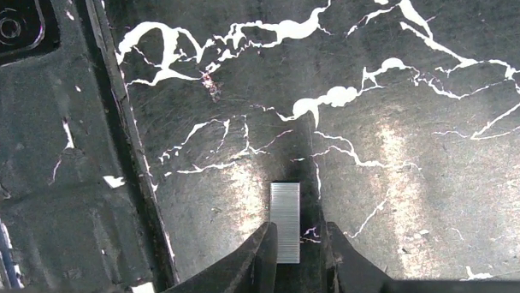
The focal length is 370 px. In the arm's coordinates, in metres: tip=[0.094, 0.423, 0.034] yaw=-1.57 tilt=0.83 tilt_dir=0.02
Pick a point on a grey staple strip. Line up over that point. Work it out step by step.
Grey staple strip: pixel (284, 190)
Spot straight below the gripper: (298, 224)
Gap right in the picture: about -0.006 m
Gap up in the picture: about 0.015 m
Picture right, in the arm's axes = (cos(yaw), sin(yaw)) = (cos(-1.57), sin(-1.57)) = (0.001, -1.000)
Picture up, in the arm's axes = (-sin(yaw), cos(yaw)) = (1.000, 0.001)
Move = gap right * picture right + gap up * picture up = -0.006 * (0.001, -1.000) + 0.015 * (1.000, 0.001) = (0.015, 0.006) m
New position = tip + move = (0.094, 0.423) + (0.015, 0.006) = (0.109, 0.429) m
Length of the move = sqrt(0.015^2 + 0.006^2) = 0.016 m
Lined up before moving (within 0.02 m)? 0.016 < 0.02, so yes
